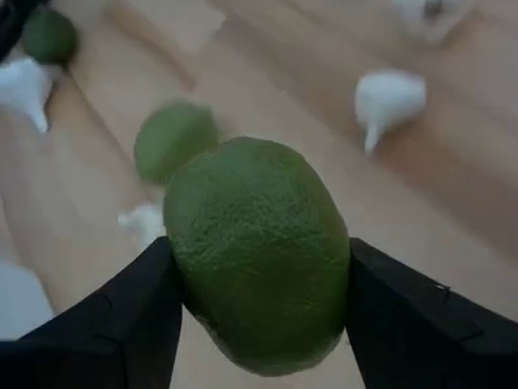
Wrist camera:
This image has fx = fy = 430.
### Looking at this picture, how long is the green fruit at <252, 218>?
Approx. 53 mm.

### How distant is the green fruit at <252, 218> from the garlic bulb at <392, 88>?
Approx. 145 mm.

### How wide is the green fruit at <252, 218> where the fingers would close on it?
Approx. 37 mm.

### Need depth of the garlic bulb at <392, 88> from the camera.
Approx. 201 mm.

